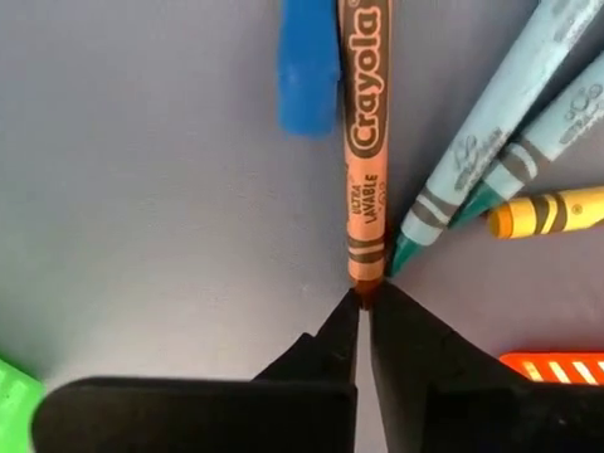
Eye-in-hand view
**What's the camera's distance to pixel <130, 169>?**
89 millimetres

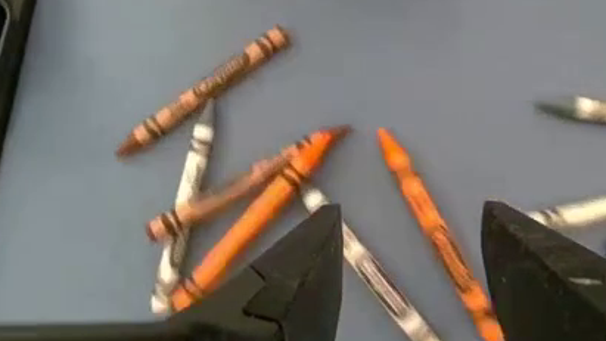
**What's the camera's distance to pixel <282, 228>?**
202 millimetres

